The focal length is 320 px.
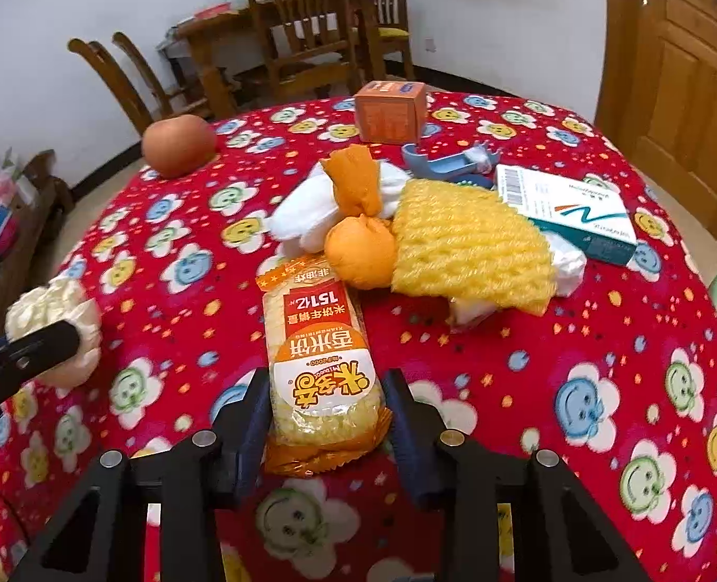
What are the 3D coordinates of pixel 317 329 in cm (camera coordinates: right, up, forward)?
(-1.5, -1.4, 11.8)

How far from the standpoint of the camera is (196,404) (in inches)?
5.09

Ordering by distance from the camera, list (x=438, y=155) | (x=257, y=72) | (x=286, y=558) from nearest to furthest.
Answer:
(x=286, y=558) < (x=438, y=155) < (x=257, y=72)

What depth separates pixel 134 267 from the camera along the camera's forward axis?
0.20m

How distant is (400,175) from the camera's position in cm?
17.3

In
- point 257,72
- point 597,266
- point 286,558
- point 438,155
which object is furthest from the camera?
point 257,72

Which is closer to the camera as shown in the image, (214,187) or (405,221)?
(405,221)

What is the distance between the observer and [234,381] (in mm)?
135

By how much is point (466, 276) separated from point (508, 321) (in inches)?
2.14

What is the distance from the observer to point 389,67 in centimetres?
192.9

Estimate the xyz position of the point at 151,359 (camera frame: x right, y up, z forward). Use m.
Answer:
(-0.111, -0.037, 0.147)

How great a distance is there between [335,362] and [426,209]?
62 mm

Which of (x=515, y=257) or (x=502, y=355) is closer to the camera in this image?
(x=515, y=257)

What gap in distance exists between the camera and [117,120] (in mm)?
1542

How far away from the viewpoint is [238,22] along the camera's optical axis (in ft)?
2.40

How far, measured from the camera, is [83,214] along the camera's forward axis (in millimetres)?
1493

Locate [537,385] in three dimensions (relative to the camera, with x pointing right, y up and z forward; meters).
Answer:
(0.075, -0.039, 0.116)

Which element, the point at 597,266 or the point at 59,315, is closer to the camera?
the point at 59,315

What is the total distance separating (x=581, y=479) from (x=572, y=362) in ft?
0.17

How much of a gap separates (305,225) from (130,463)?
12.0cm

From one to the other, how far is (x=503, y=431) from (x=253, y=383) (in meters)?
0.09

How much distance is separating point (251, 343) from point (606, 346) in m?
0.17

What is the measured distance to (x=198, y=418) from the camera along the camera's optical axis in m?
0.12
